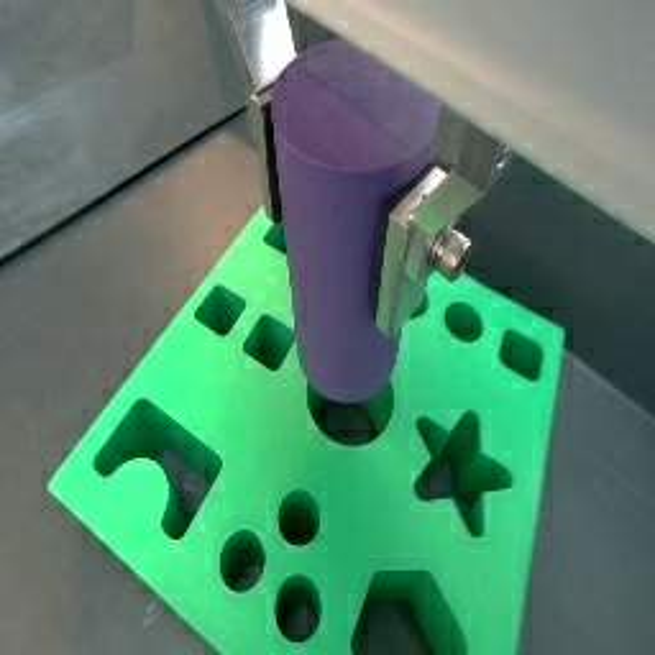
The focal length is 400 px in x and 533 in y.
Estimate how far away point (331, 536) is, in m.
0.200
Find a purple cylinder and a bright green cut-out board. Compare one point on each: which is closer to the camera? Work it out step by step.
Purple cylinder: pixel (351, 134), depth ≈ 11.7 cm
Bright green cut-out board: pixel (472, 408), depth ≈ 23.9 cm
Comparison: 11.7 < 23.9
Answer: purple cylinder
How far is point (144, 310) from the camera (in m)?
0.324
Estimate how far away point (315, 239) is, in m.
0.132
